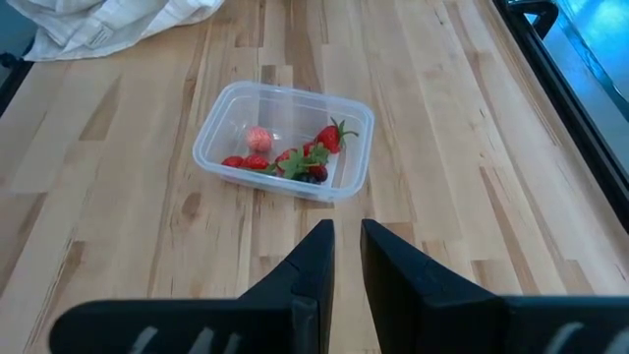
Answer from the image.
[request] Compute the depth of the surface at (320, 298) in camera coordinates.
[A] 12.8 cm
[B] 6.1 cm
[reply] [B] 6.1 cm
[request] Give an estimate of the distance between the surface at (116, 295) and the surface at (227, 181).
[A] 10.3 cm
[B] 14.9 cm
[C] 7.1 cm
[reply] [B] 14.9 cm
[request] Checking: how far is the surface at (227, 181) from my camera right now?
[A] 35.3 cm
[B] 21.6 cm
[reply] [A] 35.3 cm
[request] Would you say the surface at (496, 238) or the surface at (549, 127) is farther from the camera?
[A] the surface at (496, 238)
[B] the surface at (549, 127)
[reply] [B] the surface at (549, 127)
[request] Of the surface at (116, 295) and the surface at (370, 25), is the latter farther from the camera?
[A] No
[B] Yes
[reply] [B] Yes
